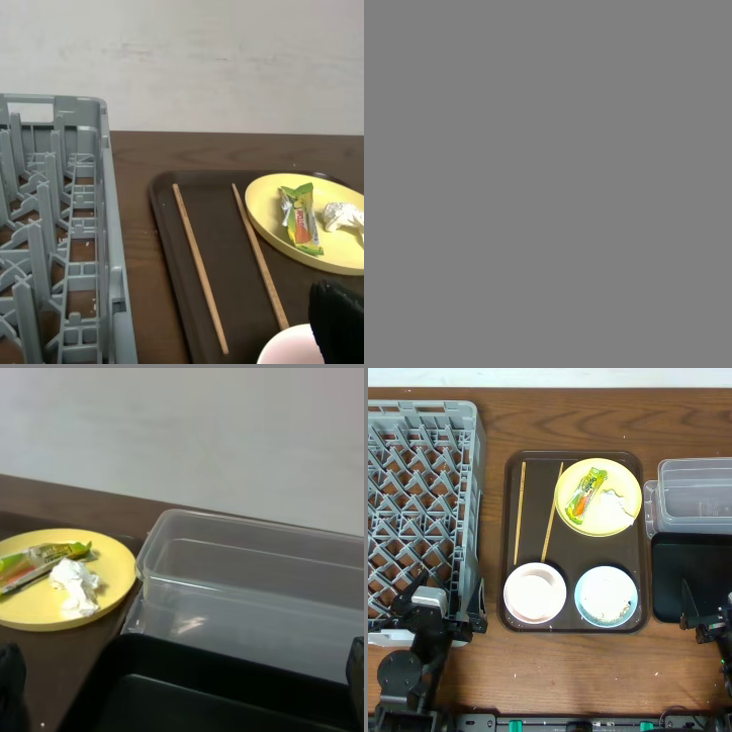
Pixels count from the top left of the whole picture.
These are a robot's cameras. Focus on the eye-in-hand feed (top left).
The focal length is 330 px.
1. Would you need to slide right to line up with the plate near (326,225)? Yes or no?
yes
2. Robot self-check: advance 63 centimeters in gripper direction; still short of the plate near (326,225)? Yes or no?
no
